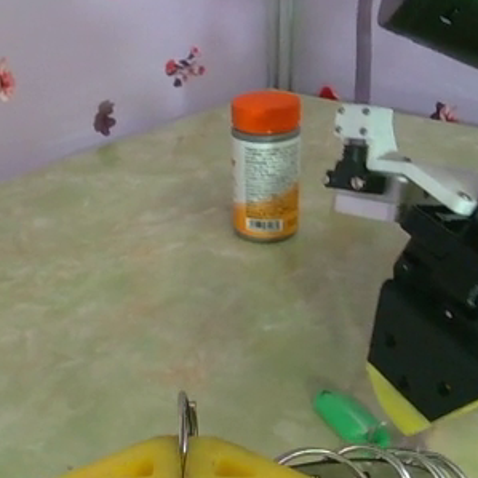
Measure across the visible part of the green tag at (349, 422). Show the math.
True span ≈ 2.1 cm
Edges: (338, 436), (363, 406)
Span in pixels = sqrt((363 - 338)^2 + (436 - 406)^2) = 39 px
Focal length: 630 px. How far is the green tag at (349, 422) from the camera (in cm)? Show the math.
Depth = focal length * true span / span in pixels = 630 * 2.1 / 39 = 33.9 cm
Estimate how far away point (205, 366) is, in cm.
37.1
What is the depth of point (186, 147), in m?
0.70
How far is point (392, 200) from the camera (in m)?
0.29
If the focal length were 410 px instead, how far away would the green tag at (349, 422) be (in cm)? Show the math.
Depth = focal length * true span / span in pixels = 410 * 2.1 / 39 = 22.1 cm
